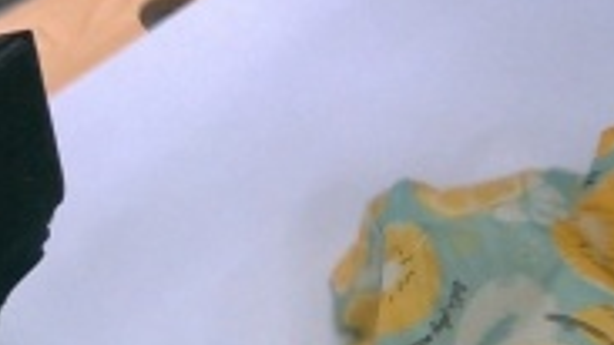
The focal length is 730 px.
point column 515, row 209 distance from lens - 30.1 centimeters.
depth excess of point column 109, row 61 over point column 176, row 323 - 9.7 centimeters.
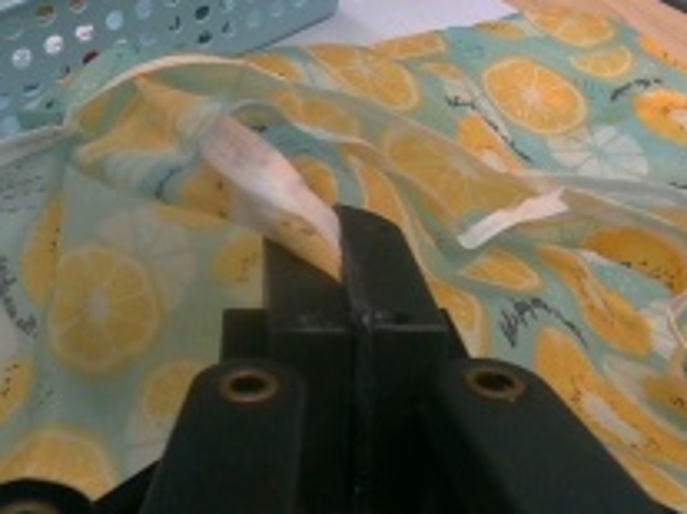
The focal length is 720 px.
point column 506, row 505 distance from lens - 5.9 centimeters.
